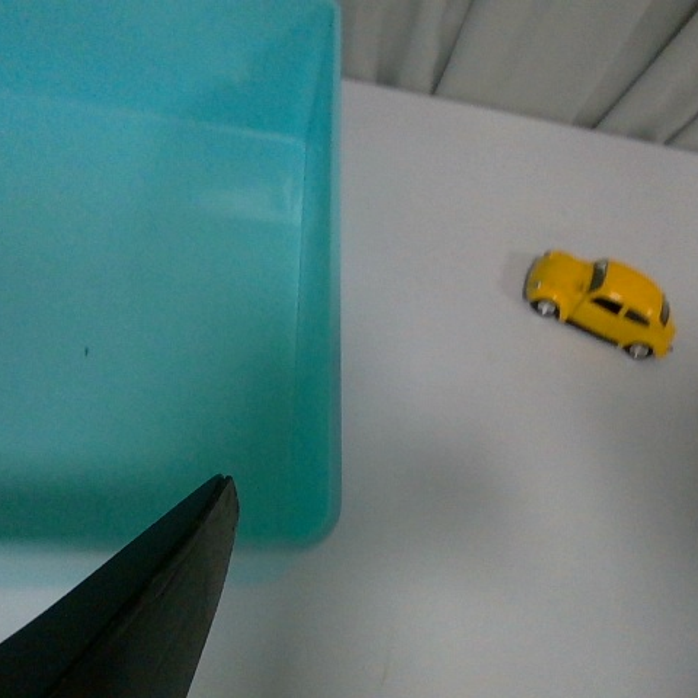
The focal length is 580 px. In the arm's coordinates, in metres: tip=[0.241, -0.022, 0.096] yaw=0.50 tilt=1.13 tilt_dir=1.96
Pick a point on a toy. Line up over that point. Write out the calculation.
Toy: pixel (602, 297)
Going straight down, the gripper lands at: (318, 641)
Gap right in the image: about 0.156 m
Gap up in the image: about 0.201 m
Image right, in the arm's axes = (cos(yaw), sin(yaw)) = (cos(0.50), sin(0.50)) = (0.878, 0.479)
Image up, in the arm's axes = (-sin(yaw), cos(yaw)) = (-0.479, 0.878)
Move = gap right * image right + gap up * image up = 0.156 * (0.878, 0.479) + 0.201 * (-0.479, 0.878) = (0.041, 0.251) m
New position = tip + move = (0.241, -0.022) + (0.041, 0.251) = (0.282, 0.229) m
Length of the move = sqrt(0.041^2 + 0.251^2) = 0.254 m
Lined up before moving (within 0.02 m)? 0.254 >= 0.02, so no
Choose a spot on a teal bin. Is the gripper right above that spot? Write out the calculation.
Teal bin: pixel (143, 163)
Going straight down, the gripper lands at: (318, 641)
Gap right in the image: about -0.138 m
Gap up in the image: about 0.262 m
Image right, in the arm's axes = (cos(yaw), sin(yaw)) = (cos(0.50), sin(0.50)) = (0.878, 0.479)
Image up, in the arm's axes = (-sin(yaw), cos(yaw)) = (-0.479, 0.878)
Move = gap right * image right + gap up * image up = -0.138 * (0.878, 0.479) + 0.262 * (-0.479, 0.878) = (-0.247, 0.164) m
New position = tip + move = (0.241, -0.022) + (-0.247, 0.164) = (-0.006, 0.142) m
Length of the move = sqrt((-0.247)^2 + 0.164^2) = 0.296 m
Lined up (within 0.02 m)? 0.296 >= 0.02, so no
